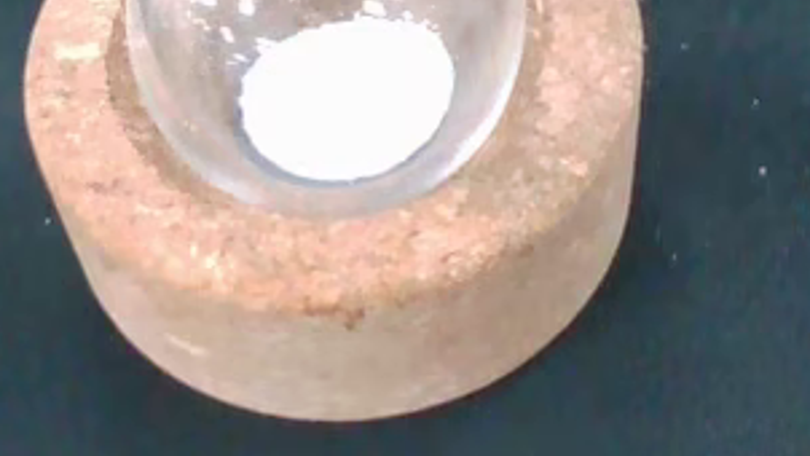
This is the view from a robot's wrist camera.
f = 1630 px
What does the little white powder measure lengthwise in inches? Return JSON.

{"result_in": 1}

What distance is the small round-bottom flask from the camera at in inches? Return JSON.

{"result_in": 7}

